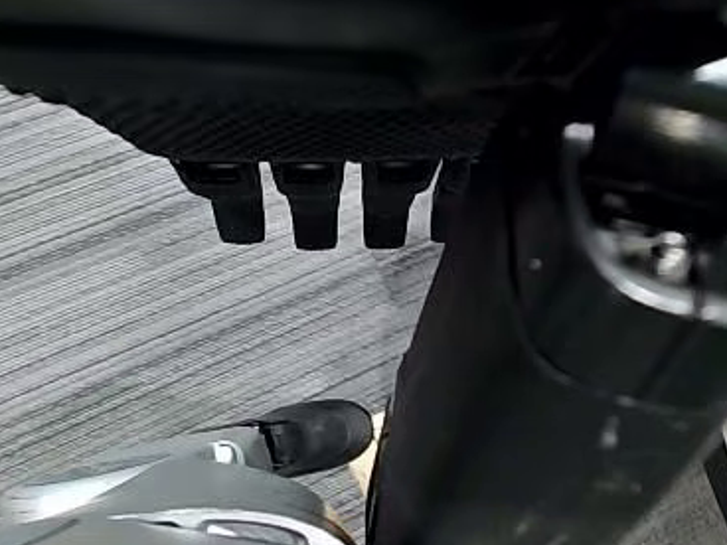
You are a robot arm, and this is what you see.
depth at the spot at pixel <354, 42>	5 cm
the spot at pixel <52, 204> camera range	62 cm
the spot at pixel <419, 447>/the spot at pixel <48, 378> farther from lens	the spot at pixel <48, 378>
